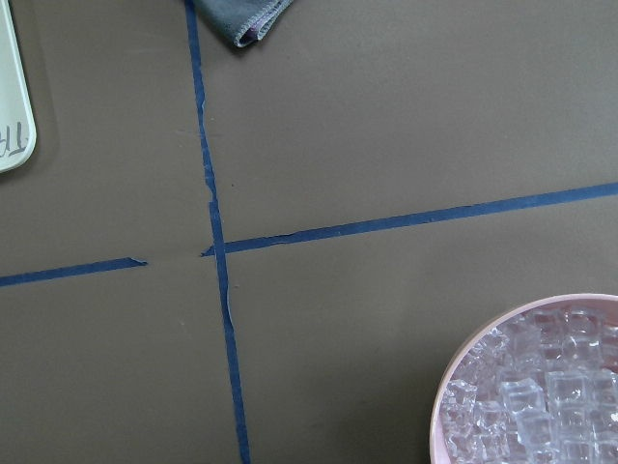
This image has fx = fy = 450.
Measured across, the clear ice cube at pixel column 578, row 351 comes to 26 mm.
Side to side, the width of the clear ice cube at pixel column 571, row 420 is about 24 mm.
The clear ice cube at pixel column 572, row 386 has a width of 27 mm.
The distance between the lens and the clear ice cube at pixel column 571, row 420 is 323 mm.
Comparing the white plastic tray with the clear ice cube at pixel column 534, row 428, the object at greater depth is the white plastic tray.
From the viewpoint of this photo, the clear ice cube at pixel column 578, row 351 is 326 mm away.
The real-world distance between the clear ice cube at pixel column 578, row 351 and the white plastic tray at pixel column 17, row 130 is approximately 550 mm.
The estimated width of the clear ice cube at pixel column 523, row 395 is 29 mm.
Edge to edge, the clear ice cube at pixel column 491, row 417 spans 22 mm.
